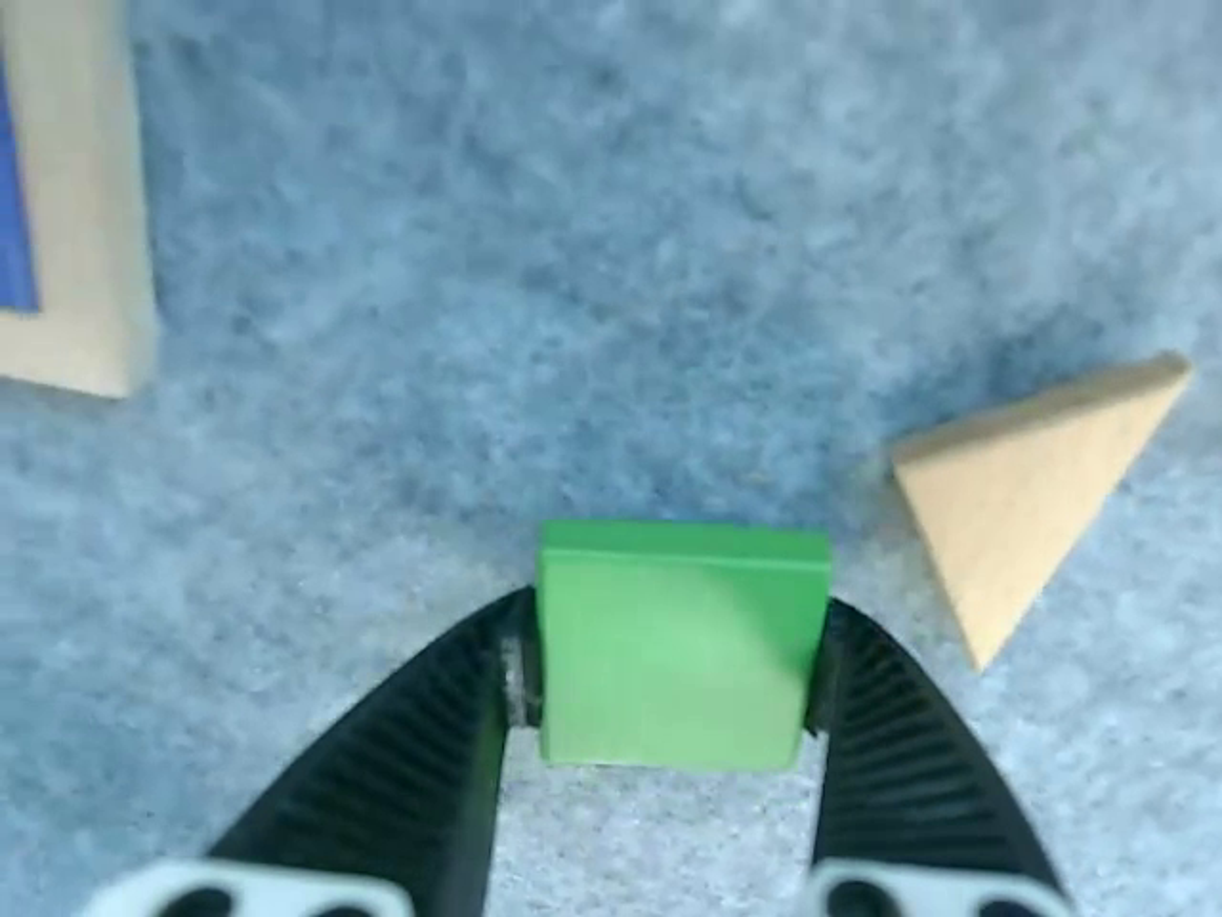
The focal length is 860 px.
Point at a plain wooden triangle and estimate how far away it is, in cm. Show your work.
Location: (1022, 505)
Opposite edges: (954, 422), (1091, 520)
Size in pixels = √((1091 − 954)² + (520 − 422)²) = 168 px
Real size ≈ 2.1 cm
Depth = focal length × real size ÷ size in pixels = 860 × 2.1 ÷ 168 = 10.8 cm
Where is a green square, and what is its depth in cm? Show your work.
Location: (669, 612)
Opposite edges: (538, 638), (817, 653)
Size in pixels = √((817 − 538)² + (653 − 638)²) = 279 px
Real size ≈ 3.5 cm
Depth = focal length × real size ÷ size in pixels = 860 × 3.5 ÷ 279 = 10.8 cm
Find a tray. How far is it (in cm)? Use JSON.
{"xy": [77, 287], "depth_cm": 10.5}
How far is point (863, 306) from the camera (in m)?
0.107
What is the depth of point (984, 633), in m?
0.117
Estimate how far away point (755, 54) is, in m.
0.095
